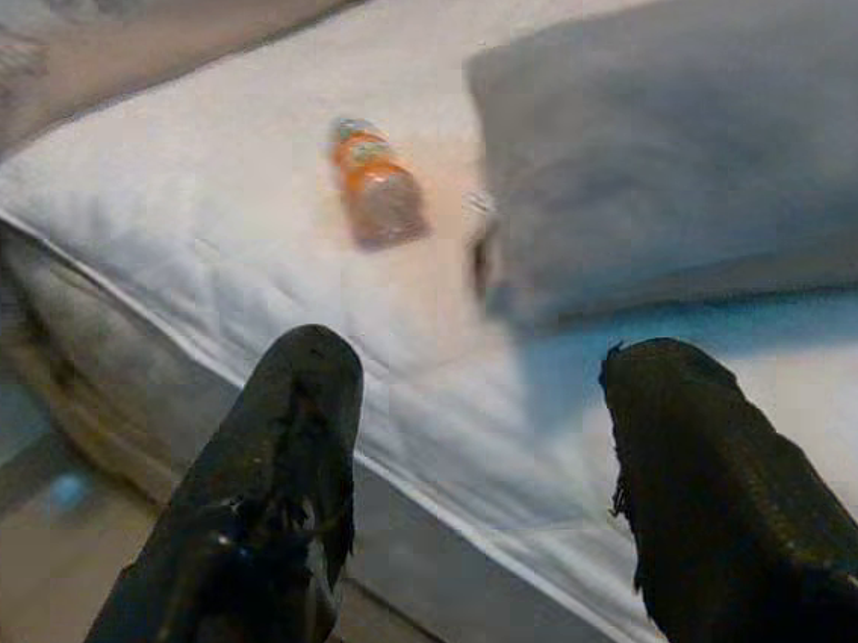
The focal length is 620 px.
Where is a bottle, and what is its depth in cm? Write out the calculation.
Location: (373, 191)
Opposite edges: (339, 191), (408, 170)
Size in the image = √((408 - 339)² + (191 - 170)²) = 72 px
Actual size ≈ 5.3 cm
Depth = focal length × actual size / size in the image = 620 × 5.3 / 72 = 45.6 cm
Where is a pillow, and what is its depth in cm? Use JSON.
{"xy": [708, 129], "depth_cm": 29.1}
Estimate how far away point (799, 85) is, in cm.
29.4
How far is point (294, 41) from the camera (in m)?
0.84
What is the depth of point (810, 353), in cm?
33.6
